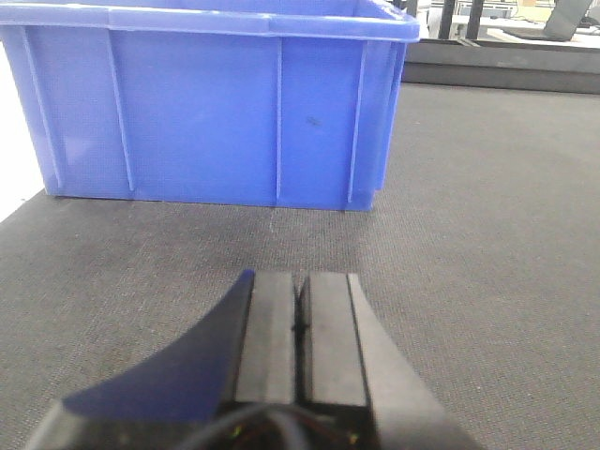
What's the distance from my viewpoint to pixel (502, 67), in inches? The camera is 37.9 in from pixel (502, 67).
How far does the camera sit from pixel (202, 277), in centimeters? About 34.0 cm.
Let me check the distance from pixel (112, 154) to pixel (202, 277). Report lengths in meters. approx 0.153 m
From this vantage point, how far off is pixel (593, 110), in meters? About 0.864 m from the camera.
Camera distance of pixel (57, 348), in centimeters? Looks like 27.3 cm.
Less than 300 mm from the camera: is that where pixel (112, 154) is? no
